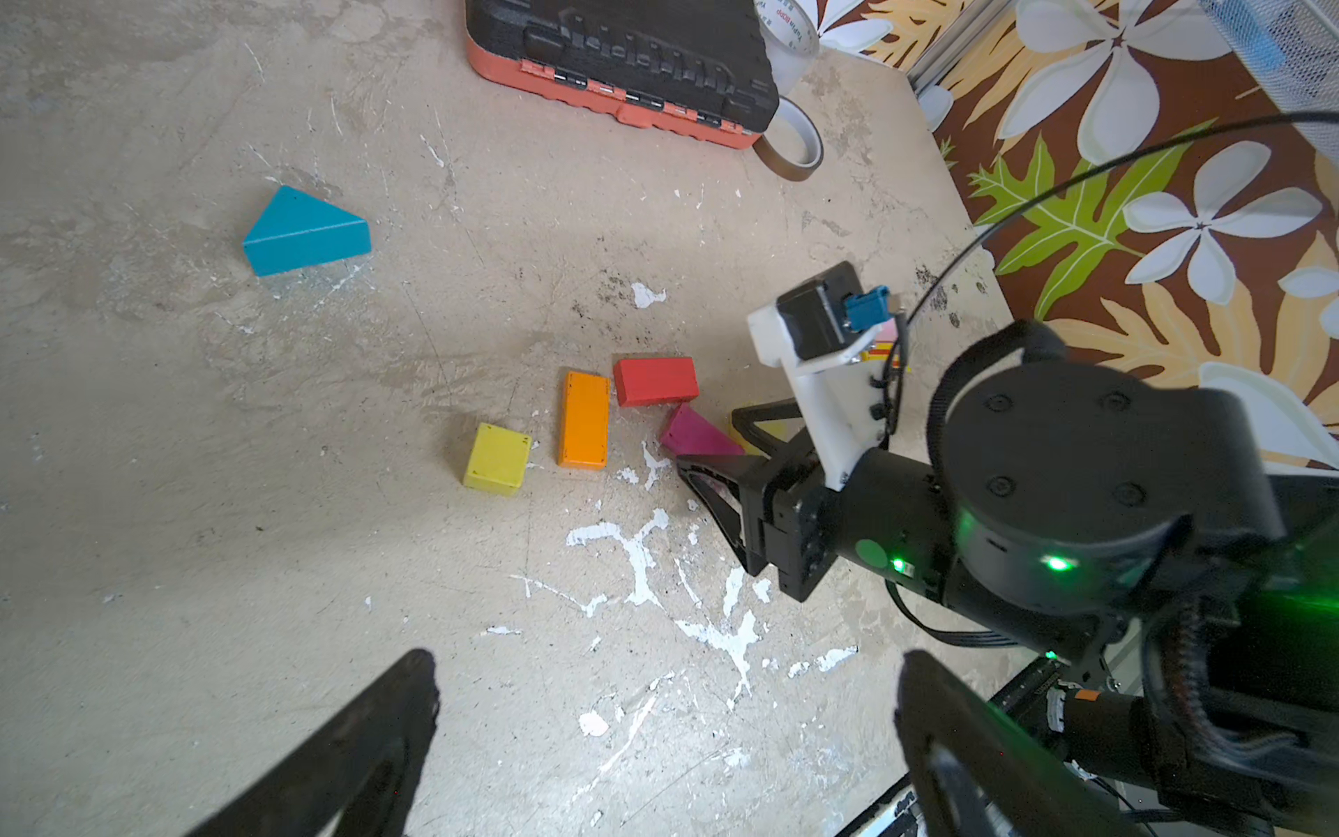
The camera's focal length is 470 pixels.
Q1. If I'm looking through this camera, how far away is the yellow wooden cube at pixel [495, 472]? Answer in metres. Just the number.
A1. 0.257

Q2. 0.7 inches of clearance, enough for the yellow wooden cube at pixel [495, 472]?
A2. No

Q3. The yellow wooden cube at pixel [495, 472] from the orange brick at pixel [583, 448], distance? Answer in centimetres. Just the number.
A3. 5.9

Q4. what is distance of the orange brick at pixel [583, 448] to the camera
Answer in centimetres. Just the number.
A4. 29.8

